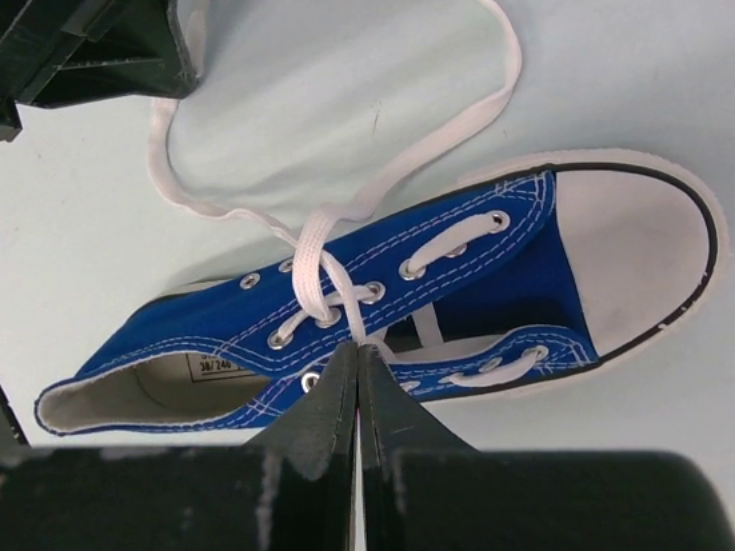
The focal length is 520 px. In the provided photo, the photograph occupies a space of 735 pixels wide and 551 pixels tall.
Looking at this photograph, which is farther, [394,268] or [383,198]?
[383,198]

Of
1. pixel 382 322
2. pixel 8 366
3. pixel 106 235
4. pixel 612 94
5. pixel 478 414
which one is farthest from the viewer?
pixel 8 366

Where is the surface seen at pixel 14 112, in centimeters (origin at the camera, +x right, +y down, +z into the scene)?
(-10.8, -5.0, 15.8)

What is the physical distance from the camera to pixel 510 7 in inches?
8.31

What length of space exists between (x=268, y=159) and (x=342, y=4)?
7.2 cm

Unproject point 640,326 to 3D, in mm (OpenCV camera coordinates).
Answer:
(96, 18, 183)

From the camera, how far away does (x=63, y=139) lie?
259 mm

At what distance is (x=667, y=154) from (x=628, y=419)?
11.1 cm

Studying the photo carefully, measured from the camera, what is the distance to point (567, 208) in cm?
17.8

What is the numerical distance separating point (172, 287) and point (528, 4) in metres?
0.20

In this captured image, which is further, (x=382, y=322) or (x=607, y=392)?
(x=607, y=392)

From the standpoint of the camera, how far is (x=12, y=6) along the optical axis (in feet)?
0.43

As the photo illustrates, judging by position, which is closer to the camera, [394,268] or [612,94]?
[394,268]

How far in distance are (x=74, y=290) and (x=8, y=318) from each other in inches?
1.87

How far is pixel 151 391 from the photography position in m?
0.24

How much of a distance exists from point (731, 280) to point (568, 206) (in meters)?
0.09

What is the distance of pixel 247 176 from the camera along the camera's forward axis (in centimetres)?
24.2

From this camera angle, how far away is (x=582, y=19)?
0.21 metres

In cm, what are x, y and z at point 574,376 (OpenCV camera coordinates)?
(7.9, 3.9, 19.9)

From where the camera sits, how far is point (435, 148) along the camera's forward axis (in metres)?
0.22

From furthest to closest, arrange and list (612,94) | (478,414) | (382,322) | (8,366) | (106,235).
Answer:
(8,366) > (106,235) > (478,414) > (612,94) > (382,322)

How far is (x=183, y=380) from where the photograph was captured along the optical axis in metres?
0.24

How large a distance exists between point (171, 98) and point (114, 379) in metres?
0.13
